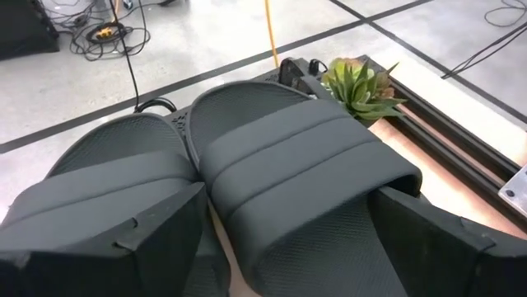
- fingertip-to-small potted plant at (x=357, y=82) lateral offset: right by 10.4 cm
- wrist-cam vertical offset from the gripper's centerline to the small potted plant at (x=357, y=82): up by 2.2 cm
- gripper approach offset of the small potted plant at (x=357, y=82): 24.5 cm
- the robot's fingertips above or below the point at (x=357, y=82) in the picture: below
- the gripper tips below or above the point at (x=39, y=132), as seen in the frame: below
